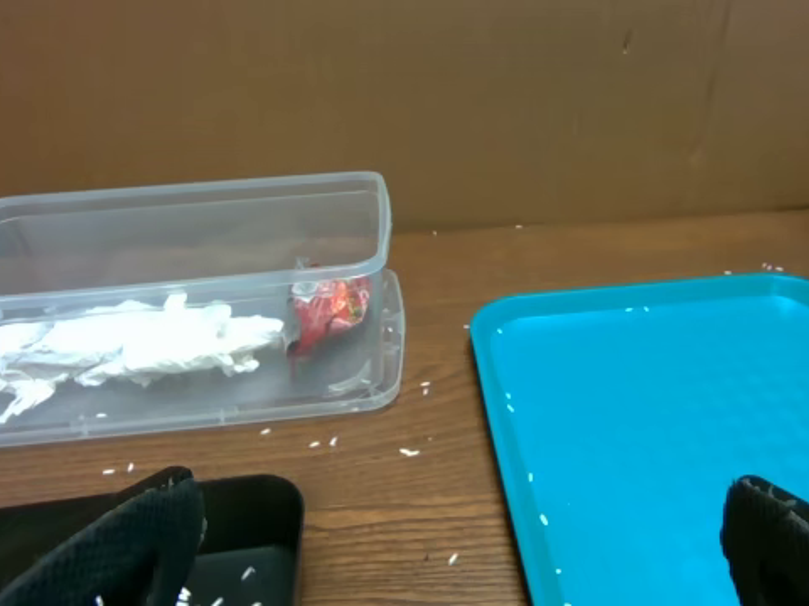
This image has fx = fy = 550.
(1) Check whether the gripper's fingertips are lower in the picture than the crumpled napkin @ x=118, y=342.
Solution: Yes.
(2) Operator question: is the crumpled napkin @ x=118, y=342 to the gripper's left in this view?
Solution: Yes.
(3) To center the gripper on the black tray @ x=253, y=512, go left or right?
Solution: Left.
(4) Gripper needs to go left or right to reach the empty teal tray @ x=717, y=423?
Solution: Right.
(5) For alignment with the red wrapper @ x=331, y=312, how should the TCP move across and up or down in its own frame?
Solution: 8.1 cm left, 7.9 cm down.
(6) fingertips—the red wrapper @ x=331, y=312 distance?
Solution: 25.5 cm.
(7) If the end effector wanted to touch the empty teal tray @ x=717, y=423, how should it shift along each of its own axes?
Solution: 15.7 cm right, 14.4 cm down, 20.2 cm forward.
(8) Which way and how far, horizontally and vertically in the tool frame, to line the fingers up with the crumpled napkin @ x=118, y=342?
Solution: 21.3 cm left, 9.7 cm down.
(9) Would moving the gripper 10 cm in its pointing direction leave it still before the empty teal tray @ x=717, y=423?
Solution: Yes.
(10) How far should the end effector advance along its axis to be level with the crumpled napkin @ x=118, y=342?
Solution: 22.0 cm.
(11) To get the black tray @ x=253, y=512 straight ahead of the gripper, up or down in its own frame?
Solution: Down.
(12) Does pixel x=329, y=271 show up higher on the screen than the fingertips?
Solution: Yes.
